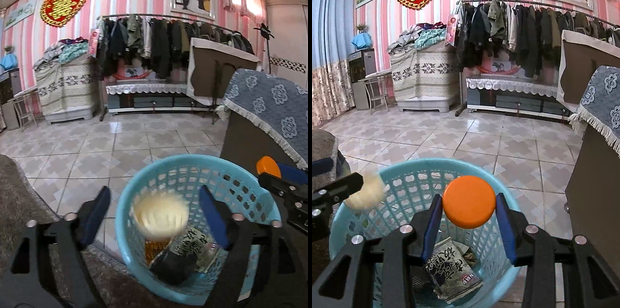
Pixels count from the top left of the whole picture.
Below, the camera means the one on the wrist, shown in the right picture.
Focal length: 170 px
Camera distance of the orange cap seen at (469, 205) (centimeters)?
11.3cm
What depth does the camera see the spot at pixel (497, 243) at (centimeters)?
23.4cm
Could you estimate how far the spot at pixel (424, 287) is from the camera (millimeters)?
218mm
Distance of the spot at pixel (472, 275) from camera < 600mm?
yes
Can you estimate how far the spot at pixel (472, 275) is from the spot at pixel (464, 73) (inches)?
79.1in
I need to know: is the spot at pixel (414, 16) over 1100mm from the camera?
yes
